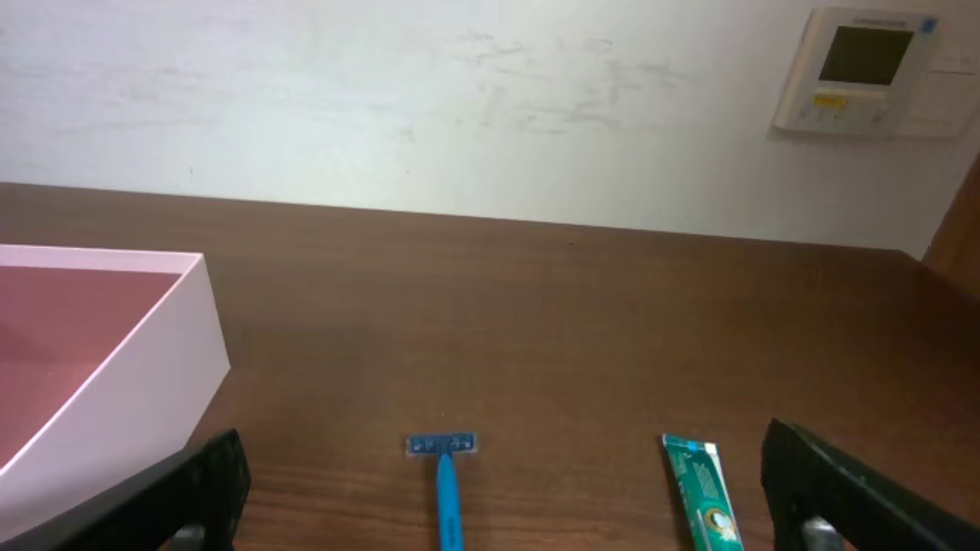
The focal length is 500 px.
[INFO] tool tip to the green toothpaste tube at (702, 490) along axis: 5.2 inches
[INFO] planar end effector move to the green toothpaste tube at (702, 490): 4.8 inches right / 6.1 inches down
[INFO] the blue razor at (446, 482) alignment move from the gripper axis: 0.9 inches left / 5.6 inches down
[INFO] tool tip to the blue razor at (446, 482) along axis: 4.9 inches
